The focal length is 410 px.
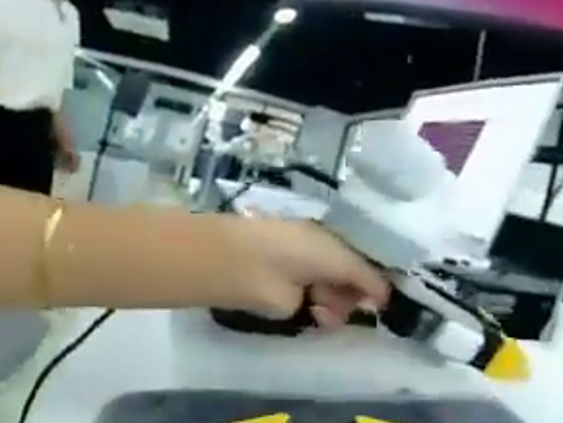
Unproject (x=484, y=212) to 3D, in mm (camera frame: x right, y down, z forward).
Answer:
(229, 0, 421)

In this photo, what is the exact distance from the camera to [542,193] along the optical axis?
3329mm

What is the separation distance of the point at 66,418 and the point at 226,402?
0.372 feet

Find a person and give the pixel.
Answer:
(22, 66)

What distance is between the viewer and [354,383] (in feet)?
1.136

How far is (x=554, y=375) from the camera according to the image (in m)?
0.451

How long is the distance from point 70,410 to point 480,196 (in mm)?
454

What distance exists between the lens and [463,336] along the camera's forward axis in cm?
23.5

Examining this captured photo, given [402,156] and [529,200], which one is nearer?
[402,156]

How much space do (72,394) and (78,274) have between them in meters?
0.092

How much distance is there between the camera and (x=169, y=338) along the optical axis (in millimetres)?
346

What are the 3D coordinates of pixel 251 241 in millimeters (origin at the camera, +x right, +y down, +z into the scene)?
(-17, 17, 225)

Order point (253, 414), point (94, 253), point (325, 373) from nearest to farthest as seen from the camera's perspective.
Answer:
point (94, 253) < point (253, 414) < point (325, 373)

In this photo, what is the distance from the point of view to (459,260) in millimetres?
402

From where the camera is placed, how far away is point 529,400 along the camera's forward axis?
13.97 inches

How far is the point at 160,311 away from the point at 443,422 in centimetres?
29.4

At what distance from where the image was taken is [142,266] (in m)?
0.203

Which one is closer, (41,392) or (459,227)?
(41,392)
